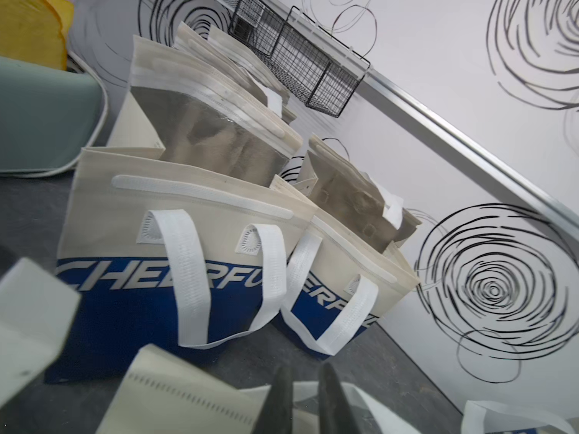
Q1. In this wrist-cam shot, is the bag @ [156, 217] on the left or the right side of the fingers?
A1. Left.

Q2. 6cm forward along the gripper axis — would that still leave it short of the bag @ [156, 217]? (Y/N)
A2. Y.

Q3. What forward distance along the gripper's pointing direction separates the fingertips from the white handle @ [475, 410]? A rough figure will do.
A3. 15cm.

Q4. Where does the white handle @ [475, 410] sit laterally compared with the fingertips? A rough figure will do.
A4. Right 23cm.

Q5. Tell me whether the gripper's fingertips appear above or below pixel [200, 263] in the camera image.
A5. Below.

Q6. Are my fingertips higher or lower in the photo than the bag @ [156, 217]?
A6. Lower.

